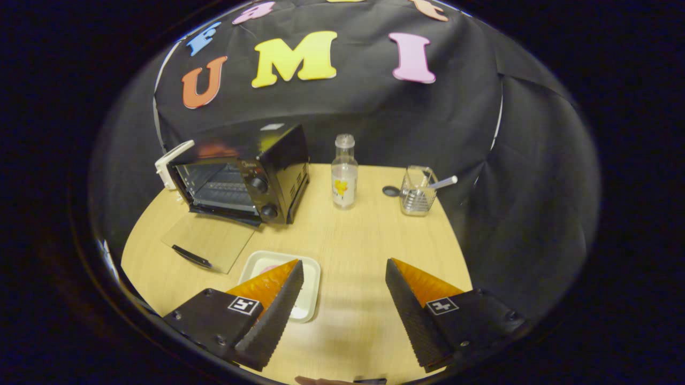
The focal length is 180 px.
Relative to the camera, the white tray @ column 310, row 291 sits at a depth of 26cm.
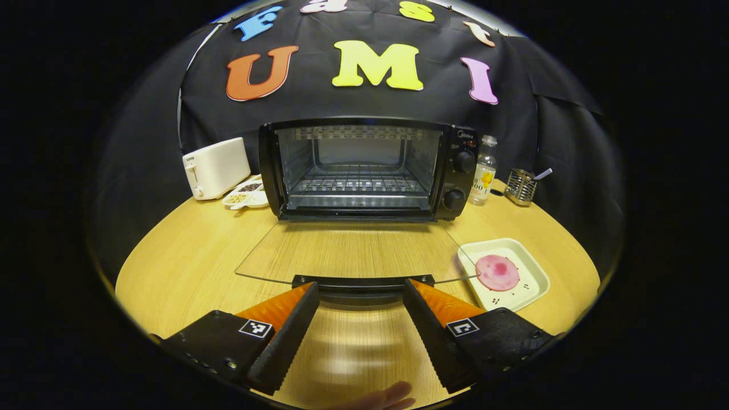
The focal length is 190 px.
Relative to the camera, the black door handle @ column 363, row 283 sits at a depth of 15cm.
